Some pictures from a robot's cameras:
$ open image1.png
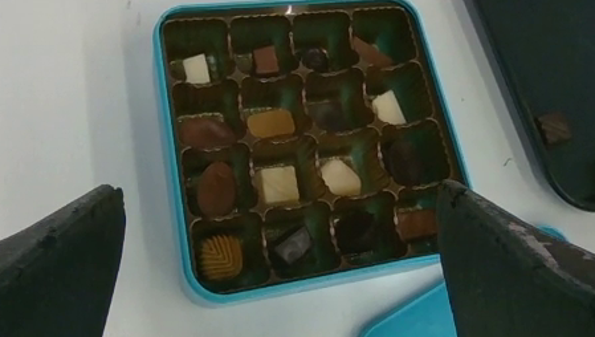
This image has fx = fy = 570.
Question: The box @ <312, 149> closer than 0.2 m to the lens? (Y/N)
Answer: N

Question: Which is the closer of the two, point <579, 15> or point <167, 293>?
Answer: Point <167, 293>

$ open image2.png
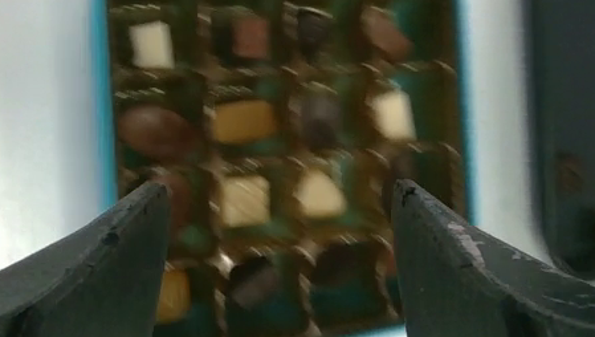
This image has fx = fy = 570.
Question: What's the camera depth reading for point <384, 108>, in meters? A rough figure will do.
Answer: 0.30 m

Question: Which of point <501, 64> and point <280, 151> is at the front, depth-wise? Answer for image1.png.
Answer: Point <280, 151>

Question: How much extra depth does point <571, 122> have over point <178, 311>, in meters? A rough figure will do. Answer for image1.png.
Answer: 0.11 m

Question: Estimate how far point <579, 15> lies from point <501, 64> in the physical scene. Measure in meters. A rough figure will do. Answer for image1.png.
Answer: 0.12 m

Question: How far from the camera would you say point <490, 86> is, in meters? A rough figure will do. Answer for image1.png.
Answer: 0.46 m

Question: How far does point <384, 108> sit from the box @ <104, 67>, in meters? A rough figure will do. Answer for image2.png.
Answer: 0.15 m

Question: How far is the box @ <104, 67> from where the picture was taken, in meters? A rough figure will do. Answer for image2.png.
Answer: 0.23 m

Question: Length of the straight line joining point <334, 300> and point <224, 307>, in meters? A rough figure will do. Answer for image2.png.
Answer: 0.05 m

